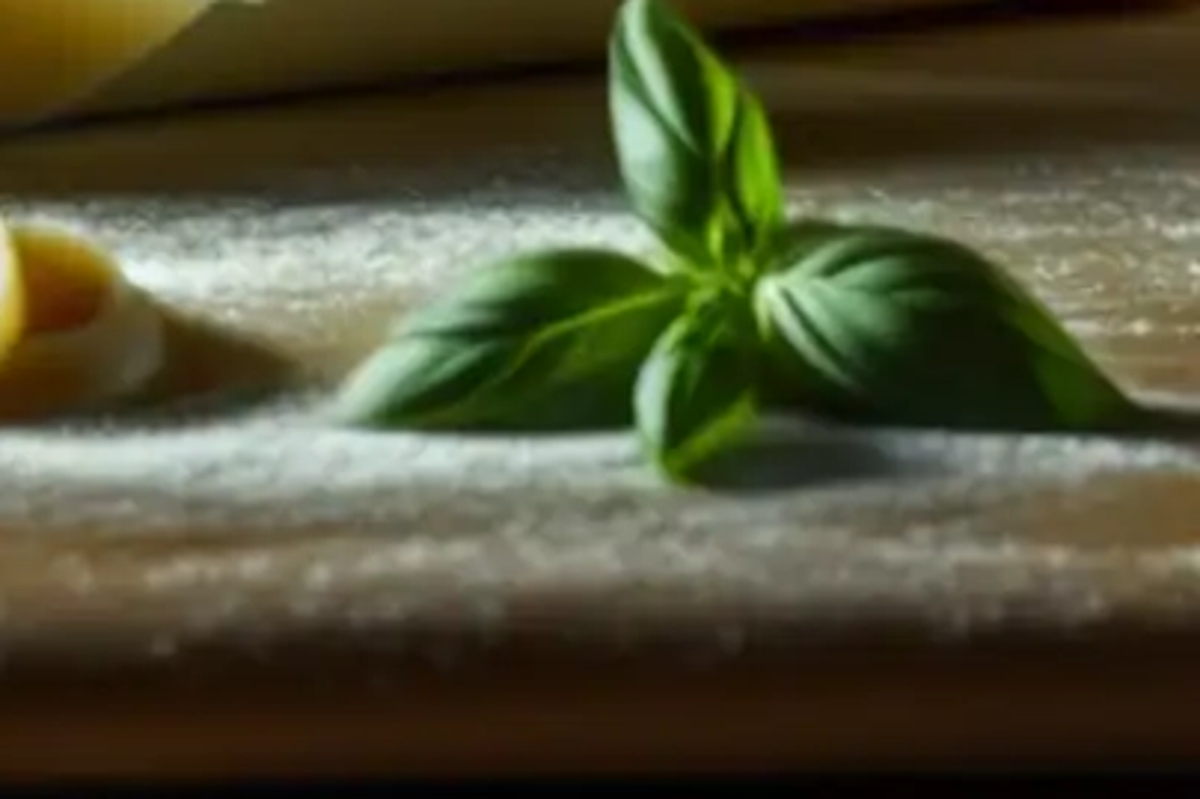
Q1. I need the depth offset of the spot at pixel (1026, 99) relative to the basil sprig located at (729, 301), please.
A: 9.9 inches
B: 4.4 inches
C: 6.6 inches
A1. B: 4.4 inches

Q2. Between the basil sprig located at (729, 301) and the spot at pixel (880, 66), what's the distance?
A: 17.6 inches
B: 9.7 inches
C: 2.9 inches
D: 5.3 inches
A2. D: 5.3 inches

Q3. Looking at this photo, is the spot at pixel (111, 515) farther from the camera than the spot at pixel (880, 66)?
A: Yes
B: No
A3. B: No

